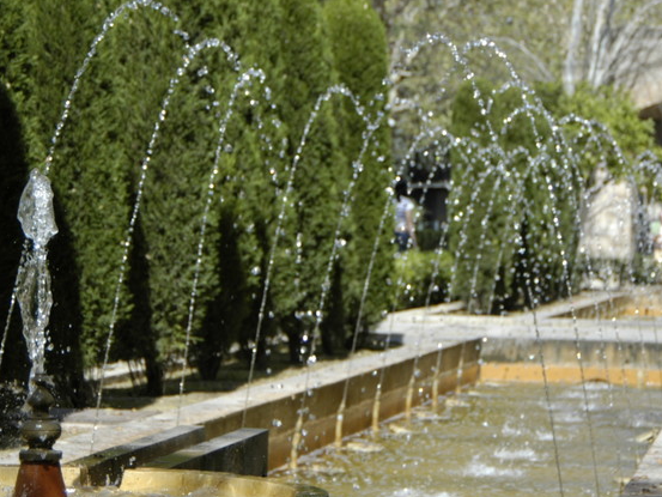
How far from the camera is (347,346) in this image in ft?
51.1

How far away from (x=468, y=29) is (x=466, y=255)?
911cm

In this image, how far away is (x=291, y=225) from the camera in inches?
556

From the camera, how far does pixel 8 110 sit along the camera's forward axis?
936 cm

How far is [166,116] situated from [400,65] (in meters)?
14.0

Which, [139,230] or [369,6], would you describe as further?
[369,6]

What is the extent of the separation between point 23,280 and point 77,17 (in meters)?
2.42

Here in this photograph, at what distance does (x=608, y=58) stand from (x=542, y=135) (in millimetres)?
9398

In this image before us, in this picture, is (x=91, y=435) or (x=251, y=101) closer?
(x=91, y=435)

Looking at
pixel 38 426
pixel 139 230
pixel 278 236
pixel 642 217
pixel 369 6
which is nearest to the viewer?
pixel 38 426

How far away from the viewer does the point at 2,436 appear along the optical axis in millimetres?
9107

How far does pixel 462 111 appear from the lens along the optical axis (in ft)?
69.0

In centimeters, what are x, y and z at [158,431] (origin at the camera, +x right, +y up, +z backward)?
(-82, -87, -735)

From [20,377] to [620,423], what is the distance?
15.7 ft

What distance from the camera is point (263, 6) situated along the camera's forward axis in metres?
13.9

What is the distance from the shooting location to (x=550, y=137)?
22.0 m

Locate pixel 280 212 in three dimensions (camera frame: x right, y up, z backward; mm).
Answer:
(-440, 314, -13645)

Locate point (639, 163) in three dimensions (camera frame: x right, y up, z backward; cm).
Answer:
(540, 148, -2741)

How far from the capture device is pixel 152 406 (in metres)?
10.5

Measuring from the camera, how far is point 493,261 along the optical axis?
2107 cm

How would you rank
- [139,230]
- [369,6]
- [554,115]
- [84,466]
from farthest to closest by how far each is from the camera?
[554,115], [369,6], [139,230], [84,466]

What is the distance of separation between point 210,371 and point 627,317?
964 cm
